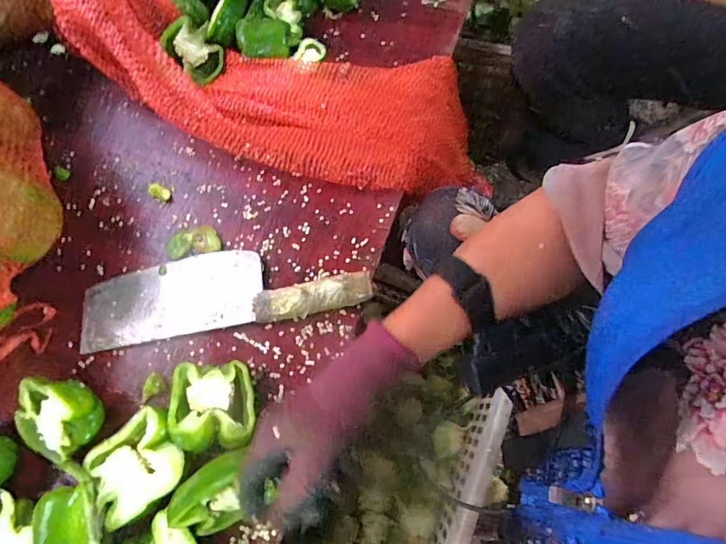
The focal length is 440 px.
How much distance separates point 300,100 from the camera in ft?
1.763

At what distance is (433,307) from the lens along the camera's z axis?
0.334 metres

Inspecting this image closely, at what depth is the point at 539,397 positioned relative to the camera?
419 millimetres

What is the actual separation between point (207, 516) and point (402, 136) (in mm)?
447

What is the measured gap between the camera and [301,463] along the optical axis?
1.015 ft

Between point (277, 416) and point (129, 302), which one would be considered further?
point (129, 302)

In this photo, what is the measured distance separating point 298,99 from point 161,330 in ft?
1.033

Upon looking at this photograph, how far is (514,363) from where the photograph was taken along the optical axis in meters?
0.413

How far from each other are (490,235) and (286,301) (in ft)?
0.744

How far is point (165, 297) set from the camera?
0.494 meters

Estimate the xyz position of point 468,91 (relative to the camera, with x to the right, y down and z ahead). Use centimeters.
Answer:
(17.6, -30.1, 73.0)

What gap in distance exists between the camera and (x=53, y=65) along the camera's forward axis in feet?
1.974

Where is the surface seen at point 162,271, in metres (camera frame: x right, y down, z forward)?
(-0.230, -0.001, 0.502)

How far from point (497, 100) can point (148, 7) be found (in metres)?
0.533

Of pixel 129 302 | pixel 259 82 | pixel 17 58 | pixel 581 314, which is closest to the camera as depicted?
pixel 581 314

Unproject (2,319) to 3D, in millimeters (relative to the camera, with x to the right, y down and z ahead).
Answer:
(-394, 52, 478)

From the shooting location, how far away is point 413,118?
53.7 cm

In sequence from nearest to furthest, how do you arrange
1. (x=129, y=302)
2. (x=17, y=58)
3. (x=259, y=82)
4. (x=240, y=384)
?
(x=240, y=384) < (x=129, y=302) < (x=259, y=82) < (x=17, y=58)

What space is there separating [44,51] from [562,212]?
703mm

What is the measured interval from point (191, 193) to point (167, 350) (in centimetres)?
19.3

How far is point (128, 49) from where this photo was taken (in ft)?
1.698

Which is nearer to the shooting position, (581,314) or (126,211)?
(581,314)

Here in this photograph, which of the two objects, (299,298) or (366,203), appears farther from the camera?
(366,203)
